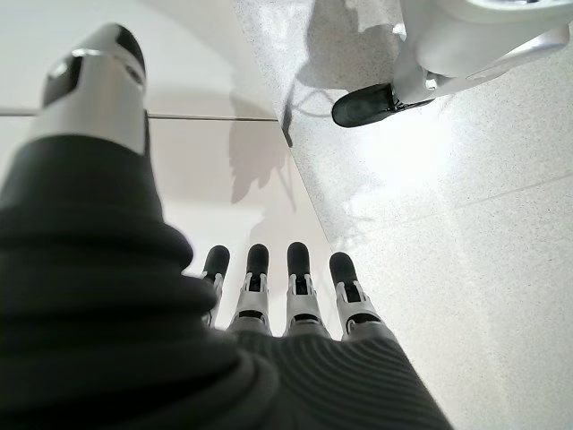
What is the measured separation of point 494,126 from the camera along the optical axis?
1.728 ft

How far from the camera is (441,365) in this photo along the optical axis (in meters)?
0.60

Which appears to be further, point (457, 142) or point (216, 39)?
point (457, 142)

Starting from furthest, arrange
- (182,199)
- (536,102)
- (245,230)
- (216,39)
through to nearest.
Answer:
(536,102), (216,39), (245,230), (182,199)

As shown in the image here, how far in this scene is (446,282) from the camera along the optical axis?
58.7cm

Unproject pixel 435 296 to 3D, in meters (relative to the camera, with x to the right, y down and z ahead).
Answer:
(0.344, 0.199, 0.590)

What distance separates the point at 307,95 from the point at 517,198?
439 millimetres

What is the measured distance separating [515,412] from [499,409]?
33 mm

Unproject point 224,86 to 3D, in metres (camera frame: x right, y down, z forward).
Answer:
(-0.049, -0.128, 0.323)

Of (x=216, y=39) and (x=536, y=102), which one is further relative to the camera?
(x=536, y=102)

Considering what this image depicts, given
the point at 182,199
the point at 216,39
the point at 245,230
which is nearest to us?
the point at 182,199

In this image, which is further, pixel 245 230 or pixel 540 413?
pixel 540 413

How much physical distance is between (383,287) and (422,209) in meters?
0.18

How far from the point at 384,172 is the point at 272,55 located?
32.1 cm

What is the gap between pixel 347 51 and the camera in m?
0.54

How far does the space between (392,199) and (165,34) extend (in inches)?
19.87

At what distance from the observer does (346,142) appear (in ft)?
1.89

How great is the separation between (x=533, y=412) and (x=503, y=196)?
455 millimetres

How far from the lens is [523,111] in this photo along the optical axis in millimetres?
513

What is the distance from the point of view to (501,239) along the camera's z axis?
563mm

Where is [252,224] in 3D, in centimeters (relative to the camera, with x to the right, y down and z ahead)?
(-1.4, 2.5, 27.5)

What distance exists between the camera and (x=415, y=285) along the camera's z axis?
23.30 inches

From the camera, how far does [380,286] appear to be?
23.49 inches
